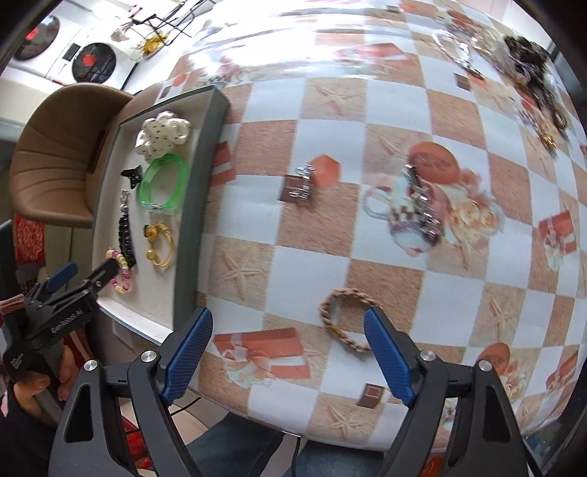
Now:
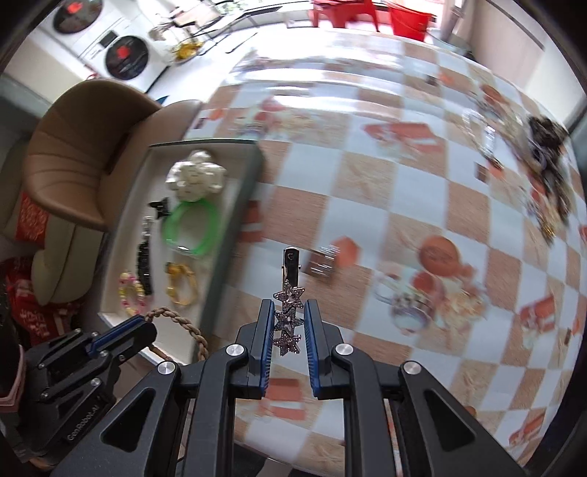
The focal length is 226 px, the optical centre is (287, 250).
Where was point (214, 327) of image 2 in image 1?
[197, 282]
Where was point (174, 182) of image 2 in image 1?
[141, 145]
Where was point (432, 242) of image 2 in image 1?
[421, 148]
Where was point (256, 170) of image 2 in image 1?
[220, 114]
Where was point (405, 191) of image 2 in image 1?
[380, 102]
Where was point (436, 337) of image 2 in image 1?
[449, 256]
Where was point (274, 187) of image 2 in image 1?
[241, 125]
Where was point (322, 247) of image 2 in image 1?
[298, 169]
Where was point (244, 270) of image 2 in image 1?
[219, 213]
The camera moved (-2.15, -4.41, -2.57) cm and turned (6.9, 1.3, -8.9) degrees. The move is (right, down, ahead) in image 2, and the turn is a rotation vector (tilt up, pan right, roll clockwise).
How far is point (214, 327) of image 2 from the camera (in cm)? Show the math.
In image 1: (197, 282)
Lens distortion: too large to triangulate
Depth: about 24.4 cm
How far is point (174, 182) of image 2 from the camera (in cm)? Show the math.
In image 1: (141, 145)
Lens distortion: too large to triangulate
Depth: about 24.7 cm
